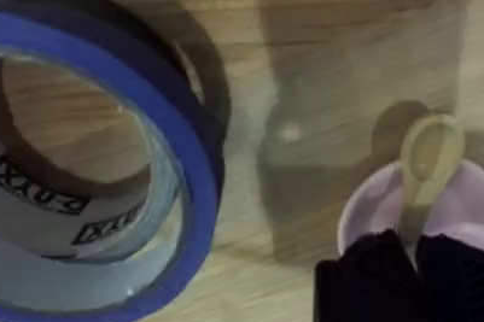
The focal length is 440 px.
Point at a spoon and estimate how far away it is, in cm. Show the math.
Position in the image: (433, 145)
Edge pixels: (402, 165), (445, 189)
Apparent span = √((445 - 402)² + (189 - 165)²) = 49 px
Actual span ≈ 2.2 cm
Depth = focal length × actual span / apparent span = 440 × 2.2 / 49 = 19.8 cm
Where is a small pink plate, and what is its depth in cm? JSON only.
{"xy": [465, 217], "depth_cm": 21.2}
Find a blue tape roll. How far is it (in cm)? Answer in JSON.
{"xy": [52, 31], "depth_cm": 10.0}
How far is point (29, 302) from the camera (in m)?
0.139
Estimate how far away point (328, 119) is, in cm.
19.0
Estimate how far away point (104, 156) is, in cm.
18.9
